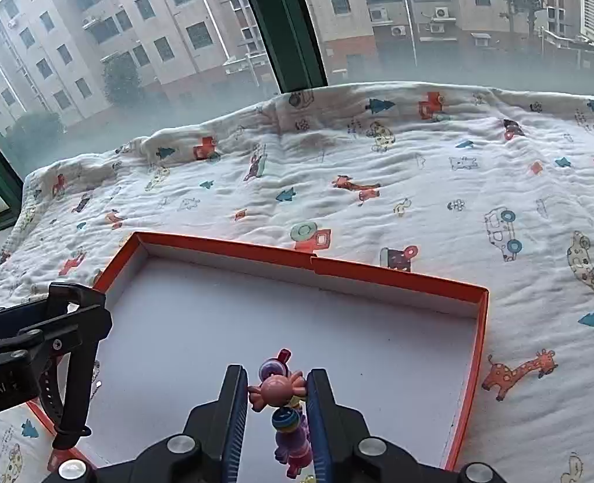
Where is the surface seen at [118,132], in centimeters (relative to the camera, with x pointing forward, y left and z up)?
(49.6, 27.5, 17.9)

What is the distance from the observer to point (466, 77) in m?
0.376

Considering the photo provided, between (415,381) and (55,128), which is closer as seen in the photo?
(415,381)

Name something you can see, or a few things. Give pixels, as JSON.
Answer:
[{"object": "candy-bead bracelet", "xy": [284, 402]}]

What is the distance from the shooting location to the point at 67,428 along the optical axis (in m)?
0.146

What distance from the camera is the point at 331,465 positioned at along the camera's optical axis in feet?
0.225

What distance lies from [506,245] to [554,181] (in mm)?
100

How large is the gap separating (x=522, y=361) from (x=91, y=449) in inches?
11.96

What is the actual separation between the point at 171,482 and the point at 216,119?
0.445 meters

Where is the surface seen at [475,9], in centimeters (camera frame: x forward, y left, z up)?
(31.3, -20.9, 27.5)

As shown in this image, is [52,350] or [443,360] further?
[443,360]

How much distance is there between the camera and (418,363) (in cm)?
19.6

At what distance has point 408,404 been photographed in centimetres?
18.1

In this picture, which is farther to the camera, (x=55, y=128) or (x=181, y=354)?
(x=55, y=128)

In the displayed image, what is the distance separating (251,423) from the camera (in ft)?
0.640

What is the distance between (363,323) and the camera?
227 millimetres

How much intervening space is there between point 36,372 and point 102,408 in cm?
14.3

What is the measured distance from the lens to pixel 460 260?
242mm
